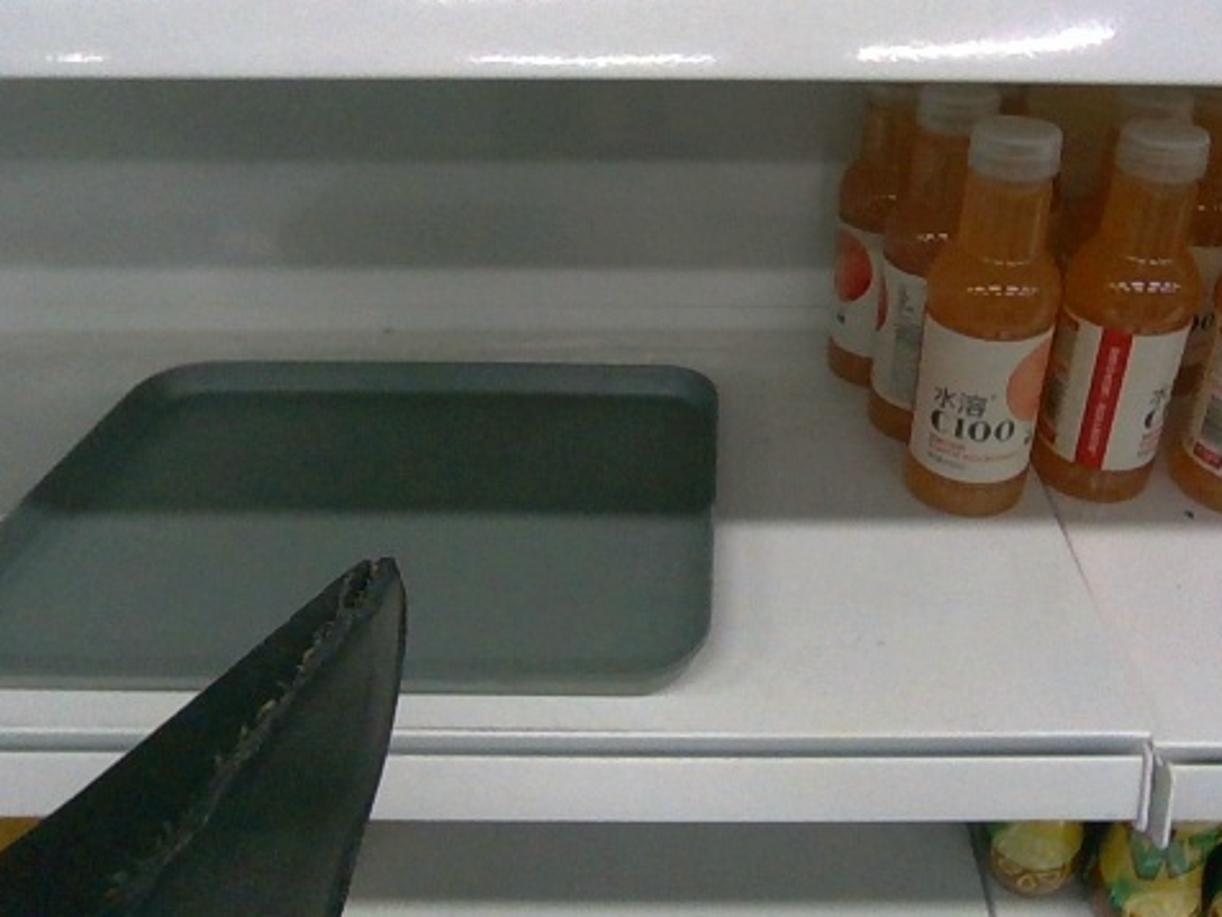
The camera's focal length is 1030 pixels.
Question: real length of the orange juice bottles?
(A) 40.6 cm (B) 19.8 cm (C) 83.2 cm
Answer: (B)

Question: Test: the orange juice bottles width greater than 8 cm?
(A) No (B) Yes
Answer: (A)

